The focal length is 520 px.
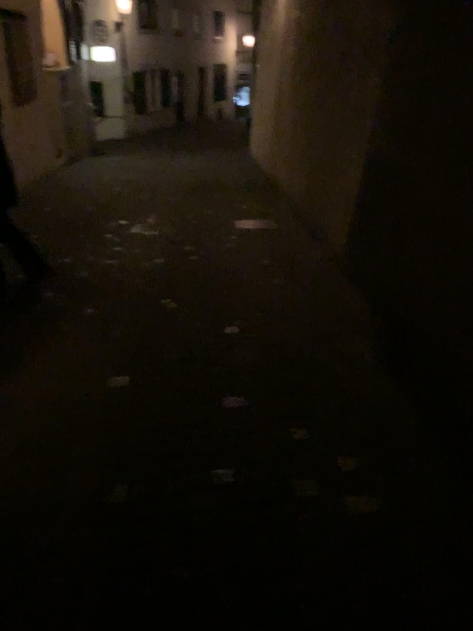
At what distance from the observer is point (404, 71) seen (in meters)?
2.78

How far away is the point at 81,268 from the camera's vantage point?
462cm

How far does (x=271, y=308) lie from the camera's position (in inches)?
146

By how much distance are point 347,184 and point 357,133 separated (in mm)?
388

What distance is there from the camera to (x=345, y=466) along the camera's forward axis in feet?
6.73

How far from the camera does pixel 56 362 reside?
9.61 ft

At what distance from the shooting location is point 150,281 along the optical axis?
14.2ft

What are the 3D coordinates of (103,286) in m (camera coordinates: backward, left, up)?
(-4.20, 1.06, 0.18)

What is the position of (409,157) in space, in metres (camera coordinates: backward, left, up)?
(-2.51, -0.83, 0.72)

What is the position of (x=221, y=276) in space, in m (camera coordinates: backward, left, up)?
(-4.44, 0.12, 0.28)

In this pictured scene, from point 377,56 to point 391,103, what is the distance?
69 cm

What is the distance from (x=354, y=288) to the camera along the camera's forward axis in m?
3.88

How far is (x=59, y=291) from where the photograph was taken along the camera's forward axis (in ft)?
13.2

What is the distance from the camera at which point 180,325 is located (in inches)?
136
